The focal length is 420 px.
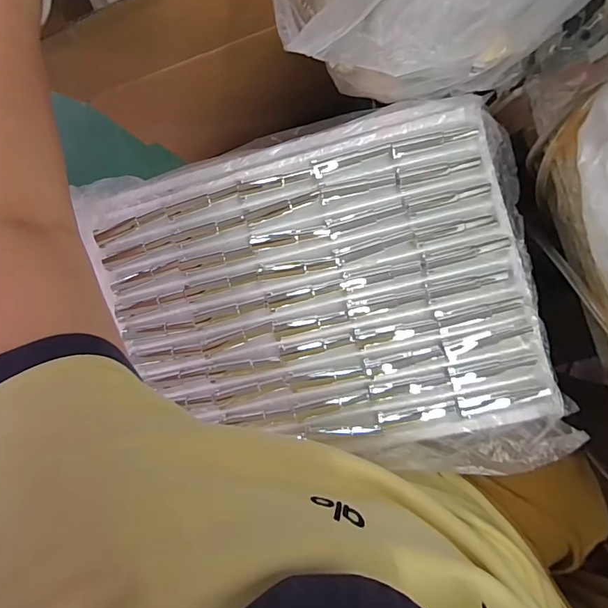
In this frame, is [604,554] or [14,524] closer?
[14,524]

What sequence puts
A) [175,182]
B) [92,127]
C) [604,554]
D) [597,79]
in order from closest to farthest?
[597,79] < [175,182] < [604,554] < [92,127]

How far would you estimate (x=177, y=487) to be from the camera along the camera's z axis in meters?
0.198

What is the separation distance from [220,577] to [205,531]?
0.058ft

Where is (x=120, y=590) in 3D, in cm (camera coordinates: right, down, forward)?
(-6.6, 10.0, 15.0)

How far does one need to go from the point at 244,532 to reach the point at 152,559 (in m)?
0.043

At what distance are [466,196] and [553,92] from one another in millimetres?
109

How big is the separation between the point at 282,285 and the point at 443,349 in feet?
0.566

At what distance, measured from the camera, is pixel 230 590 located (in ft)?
0.561

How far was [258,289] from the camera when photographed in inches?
17.11

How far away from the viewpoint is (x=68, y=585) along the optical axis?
145mm

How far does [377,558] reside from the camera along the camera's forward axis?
0.226 m

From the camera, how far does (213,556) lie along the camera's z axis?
0.177 metres

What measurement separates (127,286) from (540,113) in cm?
41.9

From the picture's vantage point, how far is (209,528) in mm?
185

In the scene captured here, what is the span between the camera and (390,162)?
431 millimetres

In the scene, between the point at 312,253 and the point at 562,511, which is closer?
the point at 312,253

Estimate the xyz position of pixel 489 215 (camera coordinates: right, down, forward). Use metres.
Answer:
(0.177, -0.090, 0.441)

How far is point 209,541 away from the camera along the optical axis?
0.592 feet

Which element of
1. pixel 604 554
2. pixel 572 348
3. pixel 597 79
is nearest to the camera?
pixel 597 79

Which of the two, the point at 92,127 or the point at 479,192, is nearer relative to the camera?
the point at 479,192

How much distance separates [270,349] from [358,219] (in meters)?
0.163

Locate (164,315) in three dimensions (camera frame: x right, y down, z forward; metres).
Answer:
(-0.149, 0.011, 0.428)
